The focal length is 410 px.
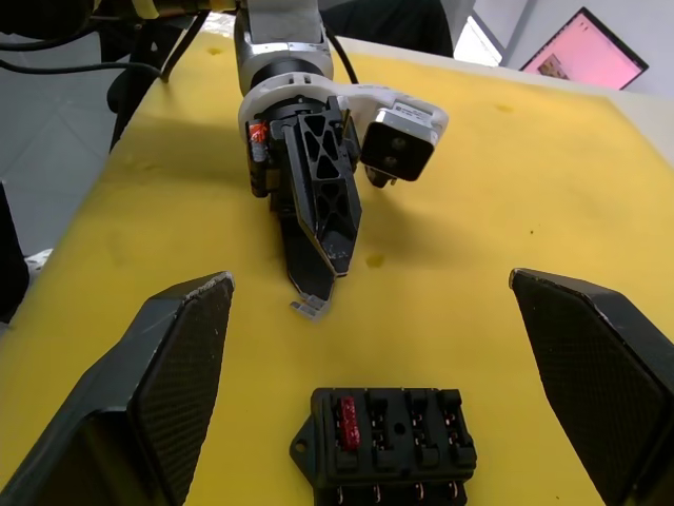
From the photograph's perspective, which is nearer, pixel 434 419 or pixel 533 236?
pixel 434 419

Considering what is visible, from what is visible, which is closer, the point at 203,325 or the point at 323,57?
the point at 203,325

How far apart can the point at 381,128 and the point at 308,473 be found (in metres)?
0.175

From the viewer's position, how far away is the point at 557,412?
3.39 inches

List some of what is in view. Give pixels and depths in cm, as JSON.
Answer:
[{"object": "red fuse", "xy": [345, 419], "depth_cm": 15.8}]

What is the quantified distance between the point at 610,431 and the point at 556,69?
113.8 cm

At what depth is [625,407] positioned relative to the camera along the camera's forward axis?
0.065 metres

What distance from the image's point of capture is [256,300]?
0.220 meters

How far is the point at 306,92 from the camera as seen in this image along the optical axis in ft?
0.725

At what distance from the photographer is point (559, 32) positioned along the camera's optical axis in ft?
3.263

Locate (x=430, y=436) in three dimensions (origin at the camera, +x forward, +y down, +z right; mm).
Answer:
(165, 75, 36)

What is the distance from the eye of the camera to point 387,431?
0.164 metres

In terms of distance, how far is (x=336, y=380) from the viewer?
200 mm

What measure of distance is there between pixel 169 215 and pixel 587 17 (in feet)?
3.530

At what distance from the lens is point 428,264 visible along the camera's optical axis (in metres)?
0.263

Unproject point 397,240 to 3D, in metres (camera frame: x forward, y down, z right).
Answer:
(0.272, -0.006, 0.037)

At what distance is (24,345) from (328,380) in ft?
0.454
